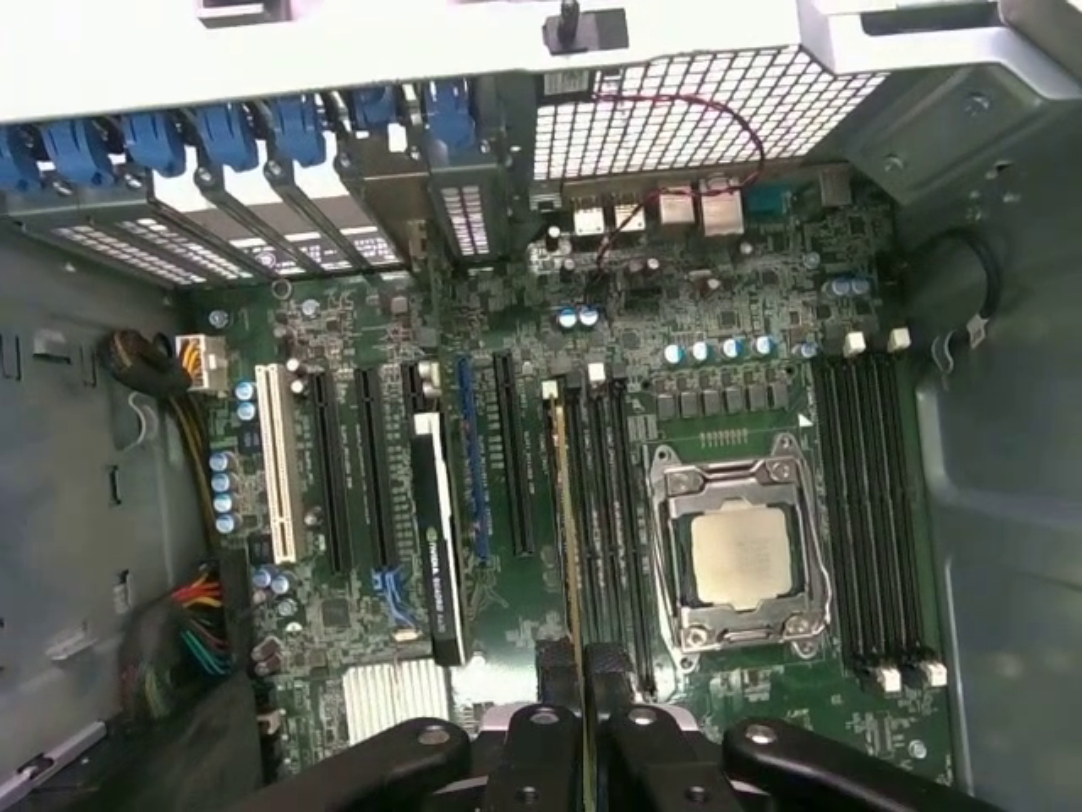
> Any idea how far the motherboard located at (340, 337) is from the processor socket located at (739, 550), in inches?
About 7.9 inches.
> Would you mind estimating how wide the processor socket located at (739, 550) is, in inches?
2.9 inches
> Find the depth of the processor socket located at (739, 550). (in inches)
11.6 inches.
